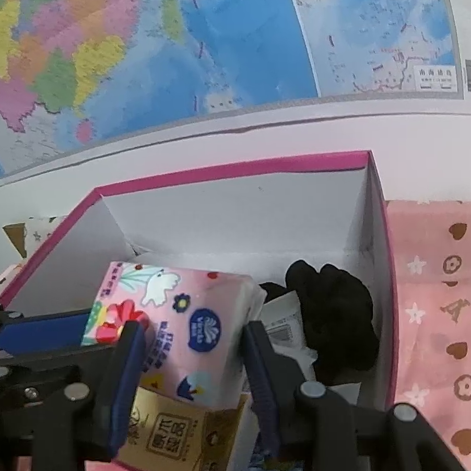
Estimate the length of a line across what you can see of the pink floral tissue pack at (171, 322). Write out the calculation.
Physical size ≈ 5.1 cm
Endpoints: (156, 391), (184, 268)
Apparent size = √((184 - 156)² + (391 - 268)²) = 126 px
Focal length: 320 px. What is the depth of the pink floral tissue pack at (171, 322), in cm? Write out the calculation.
Distance = focal length × physical size / apparent size = 320 × 5.1 / 126 = 13.0 cm
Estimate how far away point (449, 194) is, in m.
0.223
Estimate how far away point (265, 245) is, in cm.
32.1
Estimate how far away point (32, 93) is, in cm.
35.8
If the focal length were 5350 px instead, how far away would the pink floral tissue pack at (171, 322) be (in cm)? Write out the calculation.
Distance = focal length × physical size / apparent size = 5350 × 5.1 / 126 = 216.5 cm
